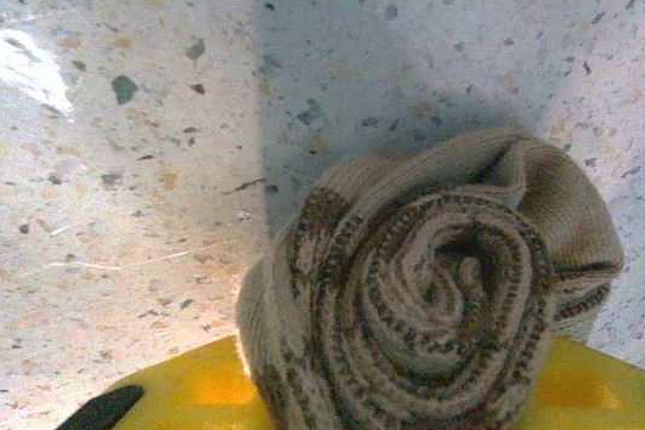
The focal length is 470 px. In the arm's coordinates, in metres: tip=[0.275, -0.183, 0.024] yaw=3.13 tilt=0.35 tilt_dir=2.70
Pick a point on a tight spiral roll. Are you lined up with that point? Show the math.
Tight spiral roll: pixel (450, 287)
Where the gripper would land: (371, 281)
Offset right in the picture ≈ 0.006 m
Offset up in the picture ≈ 0.024 m
Picture right, in the arm's axes = (cos(yaw), sin(yaw)) = (cos(3.13), sin(3.13)) = (-1.000, 0.012)
Picture up, in the arm's axes = (-sin(yaw), cos(yaw)) = (-0.012, -1.000)
Move = offset right × picture right + offset up × picture up = 0.006 × (-1.000, 0.012) + 0.024 × (-0.012, -1.000) = (-0.006, -0.024) m
Target = tip + move = (0.275, -0.183) + (-0.006, -0.024) = (0.269, -0.207) m
Distance to move = √((-0.006)² + (-0.024)²) = 0.025 m
Lined up (within 0.02 m)? 0.025 ≥ 0.02, so no
